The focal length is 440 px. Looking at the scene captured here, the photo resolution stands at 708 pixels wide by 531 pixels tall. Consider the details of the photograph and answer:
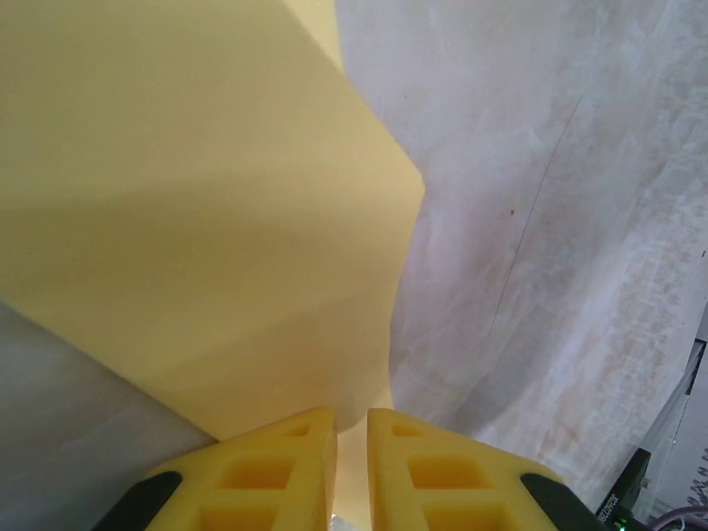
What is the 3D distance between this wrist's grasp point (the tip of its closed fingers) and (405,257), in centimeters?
3.9

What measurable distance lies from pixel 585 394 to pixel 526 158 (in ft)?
0.55

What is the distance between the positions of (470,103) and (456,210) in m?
0.02

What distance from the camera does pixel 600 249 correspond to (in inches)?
7.19

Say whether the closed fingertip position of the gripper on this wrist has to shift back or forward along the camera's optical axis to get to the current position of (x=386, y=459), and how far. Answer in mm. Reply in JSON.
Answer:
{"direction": "back", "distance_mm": 26}

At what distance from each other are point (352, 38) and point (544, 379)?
161mm

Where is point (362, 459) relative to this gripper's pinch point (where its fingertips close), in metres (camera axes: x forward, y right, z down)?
(0.013, 0.003, 0.012)

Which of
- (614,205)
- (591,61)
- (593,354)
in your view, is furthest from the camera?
(593,354)

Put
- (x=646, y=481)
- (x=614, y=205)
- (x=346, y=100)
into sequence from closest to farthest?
(x=346, y=100) < (x=614, y=205) < (x=646, y=481)

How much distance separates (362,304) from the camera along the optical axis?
3.59 inches

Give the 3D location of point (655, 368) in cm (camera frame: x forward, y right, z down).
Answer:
(36.0, 25.8, 8.3)

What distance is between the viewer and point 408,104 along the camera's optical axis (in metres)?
0.09

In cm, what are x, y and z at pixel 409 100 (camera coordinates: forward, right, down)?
(8.5, 1.2, -3.3)

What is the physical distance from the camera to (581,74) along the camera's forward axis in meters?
0.13

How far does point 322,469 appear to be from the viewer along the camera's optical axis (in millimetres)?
70

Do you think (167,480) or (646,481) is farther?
(646,481)

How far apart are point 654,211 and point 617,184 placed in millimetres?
69

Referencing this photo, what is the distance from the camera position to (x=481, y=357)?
0.447 ft

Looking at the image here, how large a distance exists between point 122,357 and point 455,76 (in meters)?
0.08

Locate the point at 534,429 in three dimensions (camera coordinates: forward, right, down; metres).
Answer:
(0.191, 0.083, 0.071)

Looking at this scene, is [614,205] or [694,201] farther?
[694,201]

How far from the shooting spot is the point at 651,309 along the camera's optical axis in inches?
11.09

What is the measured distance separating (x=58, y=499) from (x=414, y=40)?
94mm

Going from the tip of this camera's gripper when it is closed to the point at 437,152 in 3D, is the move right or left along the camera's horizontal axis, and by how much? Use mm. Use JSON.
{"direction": "right", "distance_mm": 19}

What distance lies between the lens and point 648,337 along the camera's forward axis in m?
0.31

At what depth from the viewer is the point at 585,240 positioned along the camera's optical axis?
6.64 inches
